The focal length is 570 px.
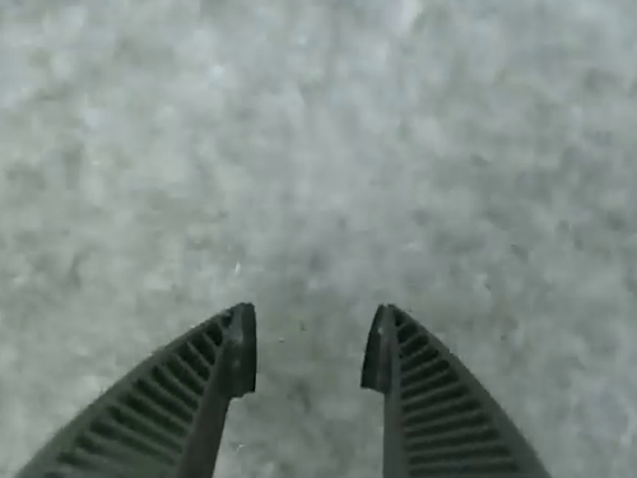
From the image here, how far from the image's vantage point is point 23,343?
0.548 ft

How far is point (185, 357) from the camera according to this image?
4.47 inches

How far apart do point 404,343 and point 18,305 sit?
11.6 centimetres

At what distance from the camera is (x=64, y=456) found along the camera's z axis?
0.279 feet

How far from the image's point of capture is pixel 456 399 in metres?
0.102

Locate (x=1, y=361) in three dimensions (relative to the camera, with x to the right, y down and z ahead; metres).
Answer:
(-0.093, 0.036, 0.166)

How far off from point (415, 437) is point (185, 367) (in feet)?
0.144

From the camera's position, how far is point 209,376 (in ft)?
0.358

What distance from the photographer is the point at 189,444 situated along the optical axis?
0.091 meters

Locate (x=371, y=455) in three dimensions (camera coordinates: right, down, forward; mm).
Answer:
(16, 65, 174)

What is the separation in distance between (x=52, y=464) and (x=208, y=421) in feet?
0.091

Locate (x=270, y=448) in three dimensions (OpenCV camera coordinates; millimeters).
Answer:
(-14, 62, 171)

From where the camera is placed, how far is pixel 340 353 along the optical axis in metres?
0.175

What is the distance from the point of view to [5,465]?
0.165 m

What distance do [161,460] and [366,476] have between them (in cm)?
10.1

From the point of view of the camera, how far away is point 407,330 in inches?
4.94
